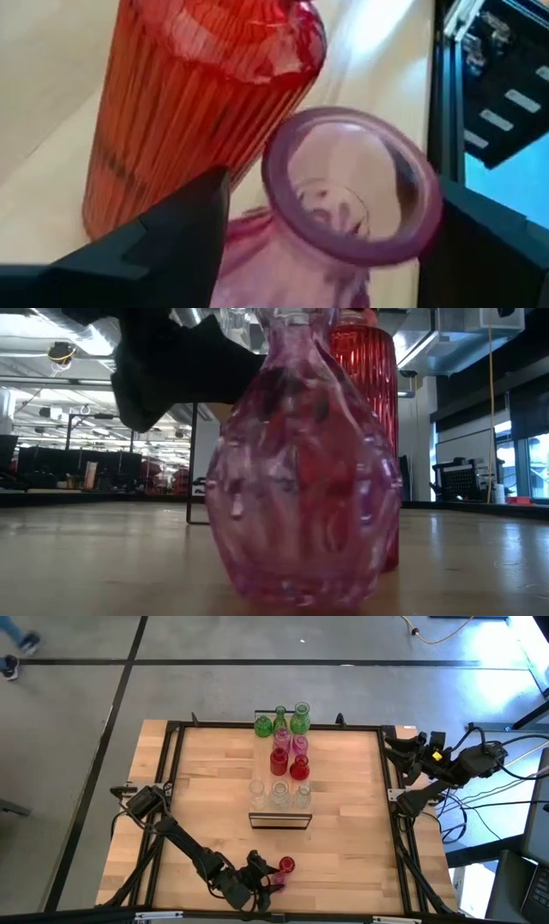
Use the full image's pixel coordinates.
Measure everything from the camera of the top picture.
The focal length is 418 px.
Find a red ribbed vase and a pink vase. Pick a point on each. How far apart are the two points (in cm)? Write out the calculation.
Red ribbed vase: pixel (203, 78), depth ≈ 8.5 cm
Pink vase: pixel (350, 189), depth ≈ 8.5 cm
Difference across the image ≈ 3.7 cm
Depth difference = 8.5 - 8.5 = 0.0 cm
Distance = √(difference across the image² + depth difference²) = √(3.7² + 0.0²) = 3.7 cm
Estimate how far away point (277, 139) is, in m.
0.09
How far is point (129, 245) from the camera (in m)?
0.06
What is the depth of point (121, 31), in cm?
9.1
